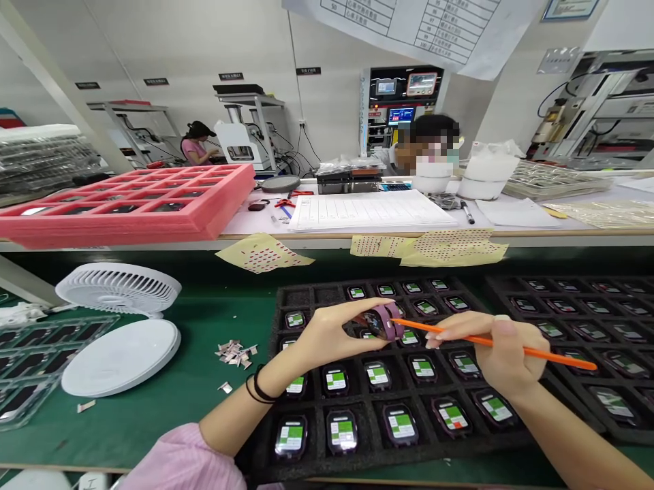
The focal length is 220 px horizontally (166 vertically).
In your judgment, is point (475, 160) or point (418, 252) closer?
point (418, 252)

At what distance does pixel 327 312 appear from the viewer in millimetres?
238

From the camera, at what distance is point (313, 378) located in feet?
1.11

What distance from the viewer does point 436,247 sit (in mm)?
391

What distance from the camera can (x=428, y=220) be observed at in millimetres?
386

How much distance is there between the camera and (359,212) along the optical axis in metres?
0.43

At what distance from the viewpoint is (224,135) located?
2.07 m

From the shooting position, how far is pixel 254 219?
448mm

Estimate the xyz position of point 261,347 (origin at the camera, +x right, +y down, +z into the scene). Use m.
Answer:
(-0.127, 0.263, 0.423)

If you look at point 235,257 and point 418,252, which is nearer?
point 418,252

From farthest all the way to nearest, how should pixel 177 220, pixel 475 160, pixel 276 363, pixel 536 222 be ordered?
pixel 475 160 > pixel 536 222 > pixel 177 220 > pixel 276 363

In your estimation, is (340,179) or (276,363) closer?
(276,363)

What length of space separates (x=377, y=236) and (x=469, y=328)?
235mm

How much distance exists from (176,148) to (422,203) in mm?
3735

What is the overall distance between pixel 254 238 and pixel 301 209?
5.35 inches

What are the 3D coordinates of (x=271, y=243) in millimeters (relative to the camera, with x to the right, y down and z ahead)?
(-103, -4, 408)

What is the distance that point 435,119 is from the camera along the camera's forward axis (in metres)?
0.82

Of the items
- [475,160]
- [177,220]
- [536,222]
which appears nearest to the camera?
[177,220]

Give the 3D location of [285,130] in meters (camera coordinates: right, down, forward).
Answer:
(-0.523, -1.955, 2.831)

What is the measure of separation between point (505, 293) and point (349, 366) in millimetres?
403

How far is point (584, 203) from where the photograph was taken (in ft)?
1.41

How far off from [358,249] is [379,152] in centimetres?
92.9

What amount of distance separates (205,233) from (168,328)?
0.927 ft
